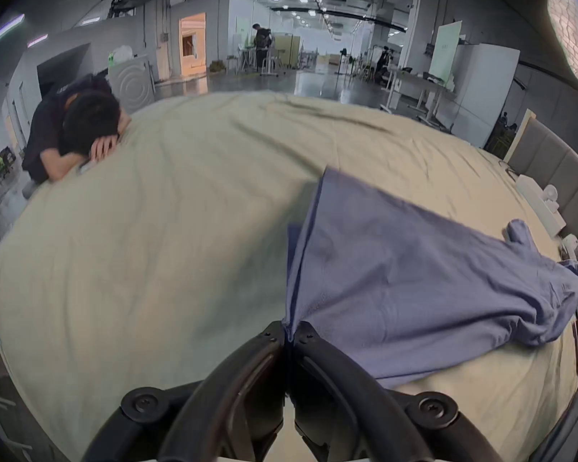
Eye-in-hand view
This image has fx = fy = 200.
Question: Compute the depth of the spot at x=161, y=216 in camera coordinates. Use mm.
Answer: 222 millimeters

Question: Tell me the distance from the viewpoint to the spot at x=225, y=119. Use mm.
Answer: 457 millimeters

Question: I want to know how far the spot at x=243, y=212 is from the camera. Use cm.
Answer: 23 centimeters

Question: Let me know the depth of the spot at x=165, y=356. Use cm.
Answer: 12 centimeters

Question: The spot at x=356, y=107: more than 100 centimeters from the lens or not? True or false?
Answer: False

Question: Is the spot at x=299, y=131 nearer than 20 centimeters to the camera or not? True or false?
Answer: False

